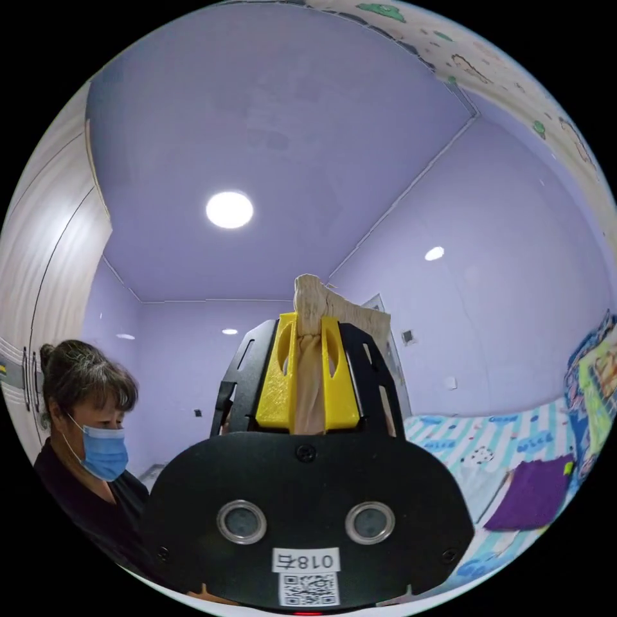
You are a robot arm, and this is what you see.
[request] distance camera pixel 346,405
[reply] Roughly 6.4 cm from the viewpoint.
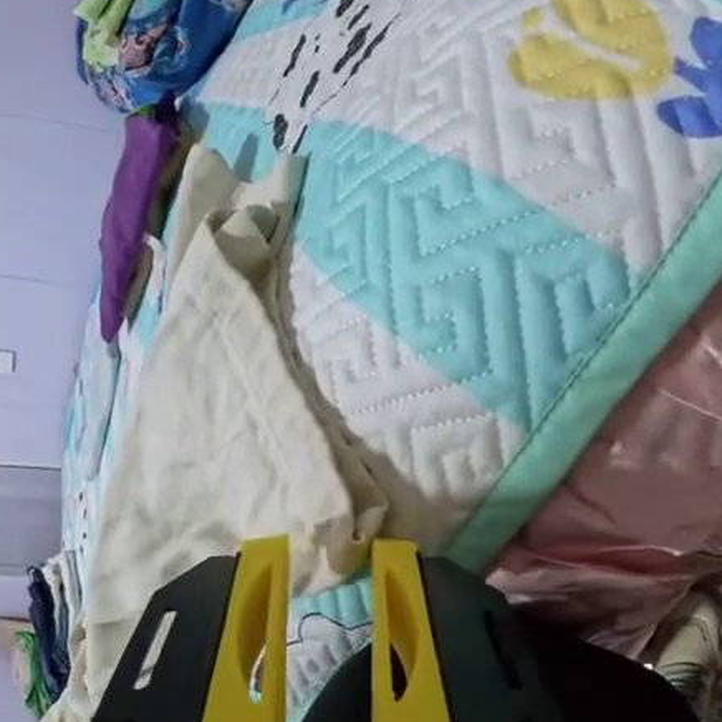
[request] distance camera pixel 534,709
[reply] Roughly 5.9 cm from the viewpoint.
